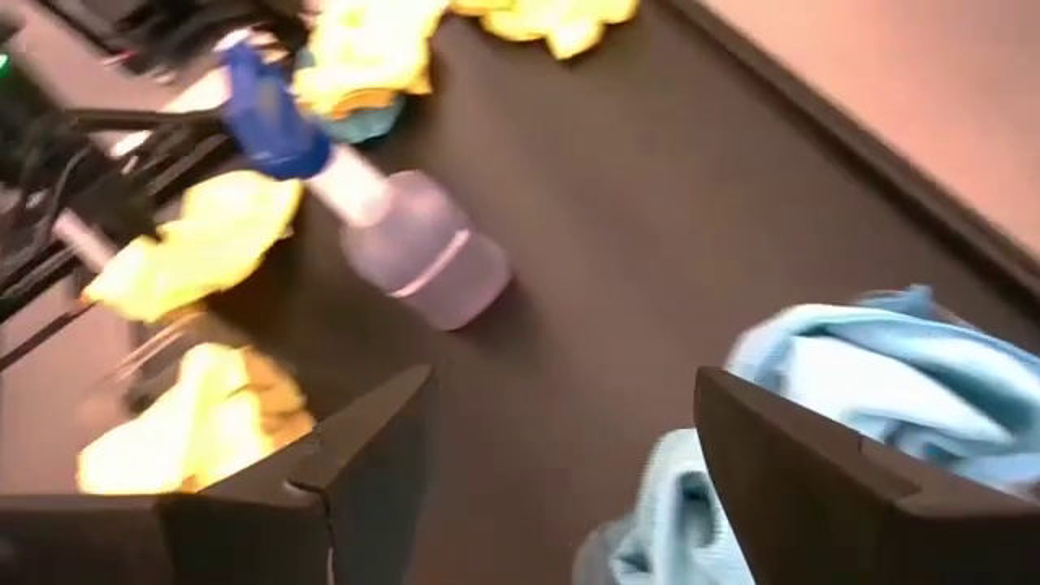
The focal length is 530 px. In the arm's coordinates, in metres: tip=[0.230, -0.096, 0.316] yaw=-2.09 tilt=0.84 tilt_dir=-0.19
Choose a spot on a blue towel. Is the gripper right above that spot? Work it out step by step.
Blue towel: pixel (930, 384)
Going straight down, the gripper lands at: (676, 482)
Gap right in the picture ≈ 0.136 m
Gap up in the picture ≈ 0.043 m
Picture right, in the arm's axes = (cos(yaw), sin(yaw)) = (cos(-2.09), sin(-2.09)) = (-0.496, -0.868)
Picture up, in the arm's axes = (-sin(yaw), cos(yaw)) = (0.868, -0.496)
Move = gap right × picture right + gap up × picture up = 0.136 × (-0.496, -0.868) + 0.043 × (0.868, -0.496) = (-0.030, -0.139) m
Target = tip + move = (0.230, -0.096) + (-0.030, -0.139) = (0.200, -0.235) m
Length of the move = √((-0.030)² + (-0.139)²) = 0.142 m
Lined up (within 0.02 m)? 0.142 ≥ 0.02, so no
